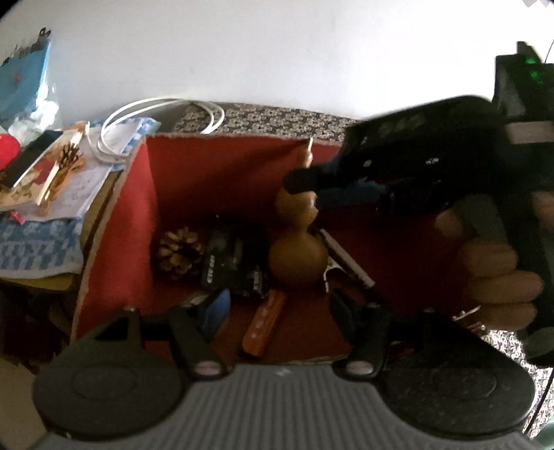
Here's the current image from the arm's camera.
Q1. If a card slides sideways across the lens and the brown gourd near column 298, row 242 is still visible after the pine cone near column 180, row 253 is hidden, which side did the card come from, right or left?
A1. left

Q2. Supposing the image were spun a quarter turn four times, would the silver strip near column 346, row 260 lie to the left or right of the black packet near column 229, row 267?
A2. right

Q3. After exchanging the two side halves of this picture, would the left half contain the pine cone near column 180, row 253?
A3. no

